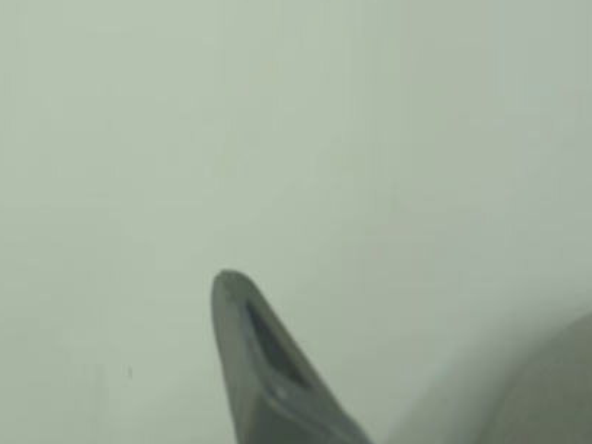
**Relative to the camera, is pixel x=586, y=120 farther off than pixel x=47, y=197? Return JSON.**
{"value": true}

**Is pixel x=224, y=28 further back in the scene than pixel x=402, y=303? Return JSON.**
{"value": false}

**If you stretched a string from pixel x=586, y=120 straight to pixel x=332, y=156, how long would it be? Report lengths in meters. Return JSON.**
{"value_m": 0.222}

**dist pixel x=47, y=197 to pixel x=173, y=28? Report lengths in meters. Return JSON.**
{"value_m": 0.173}

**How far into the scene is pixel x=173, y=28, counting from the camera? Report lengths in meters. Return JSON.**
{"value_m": 0.562}

